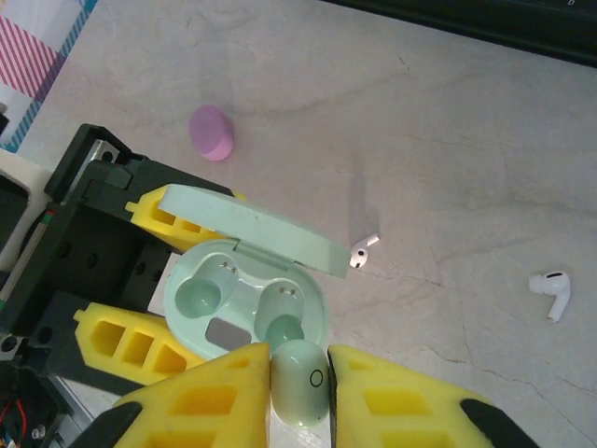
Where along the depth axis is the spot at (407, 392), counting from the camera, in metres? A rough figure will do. 0.07 metres, roughly.
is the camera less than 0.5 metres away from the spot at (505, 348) Yep
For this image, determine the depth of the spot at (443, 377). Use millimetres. About 257 millimetres.
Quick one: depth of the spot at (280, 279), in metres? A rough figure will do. Close to 0.12 metres.
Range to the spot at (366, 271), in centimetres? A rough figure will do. I'd estimate 30 centimetres.
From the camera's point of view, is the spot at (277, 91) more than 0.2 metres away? Yep
